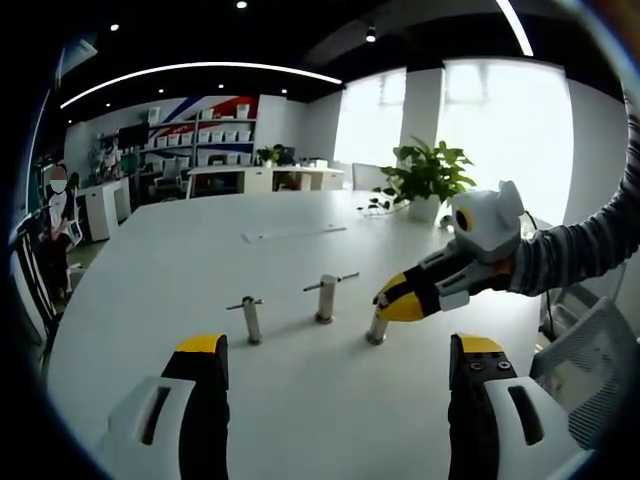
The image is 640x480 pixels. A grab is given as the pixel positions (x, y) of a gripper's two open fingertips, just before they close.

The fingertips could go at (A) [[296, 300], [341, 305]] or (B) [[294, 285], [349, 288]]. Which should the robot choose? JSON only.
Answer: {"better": "A", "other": "slips"}

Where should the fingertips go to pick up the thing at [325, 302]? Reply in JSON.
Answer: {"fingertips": [[288, 298], [348, 299]]}

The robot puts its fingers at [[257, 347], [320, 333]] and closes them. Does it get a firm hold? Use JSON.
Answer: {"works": false, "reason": "misses"}

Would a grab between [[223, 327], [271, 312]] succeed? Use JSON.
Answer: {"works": true}

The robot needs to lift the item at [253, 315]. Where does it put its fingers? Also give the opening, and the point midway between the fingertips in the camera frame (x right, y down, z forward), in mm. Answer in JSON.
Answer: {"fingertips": [[233, 316], [270, 323]], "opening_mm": 45, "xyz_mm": [-90, 84, 210]}

